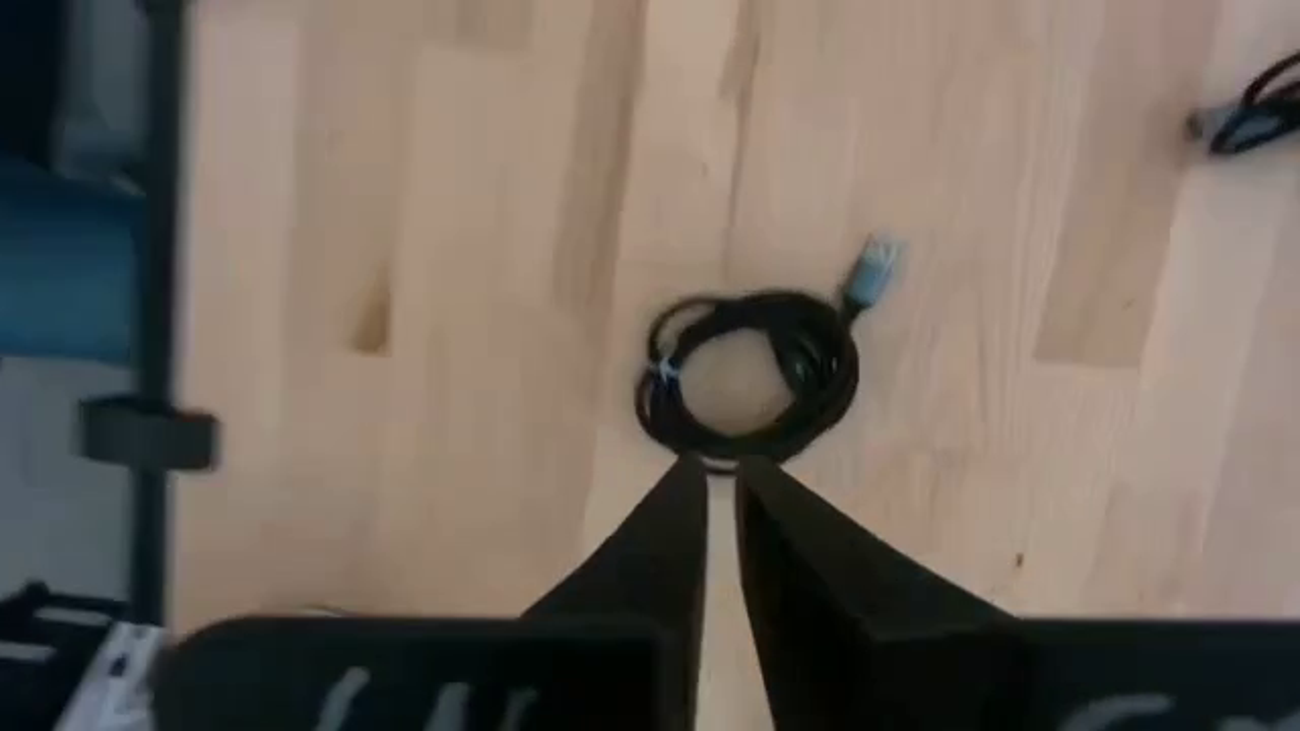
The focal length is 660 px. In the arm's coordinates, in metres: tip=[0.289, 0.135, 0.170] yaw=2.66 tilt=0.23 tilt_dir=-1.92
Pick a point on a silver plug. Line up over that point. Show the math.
Silver plug: at (872, 273)
Going straight down, the gripper lands at: (689, 362)
Error right in the picture ≈ 0.074 m
Error up in the picture ≈ 0.036 m
Picture right, in the arm's axes = (cos(yaw), sin(yaw)) = (cos(2.66), sin(2.66)) = (-0.886, 0.463)
Picture up, in the arm's axes = (-sin(yaw), cos(yaw)) = (-0.463, -0.886)
Move = error right × picture right + error up × picture up = 0.074 × (-0.886, 0.463) + 0.036 × (-0.463, -0.886) = (-0.082, 0.002) m
Goal = tip + move = (0.289, 0.135) + (-0.082, 0.002) = (0.207, 0.137) m
Length of the move = √((-0.082)² + 0.002²) = 0.082 m
Already lined up (within 0.02 m)? 0.082 ≥ 0.02, so no
